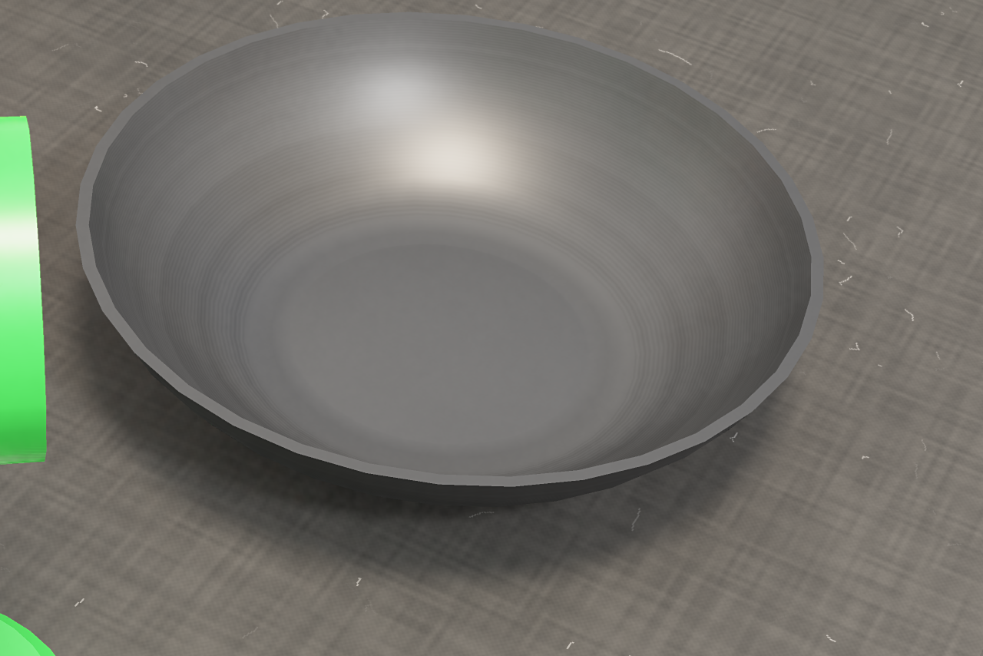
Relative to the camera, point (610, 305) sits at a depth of 60 cm.
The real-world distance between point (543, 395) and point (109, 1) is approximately 20 cm.
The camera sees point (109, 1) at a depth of 68 cm.
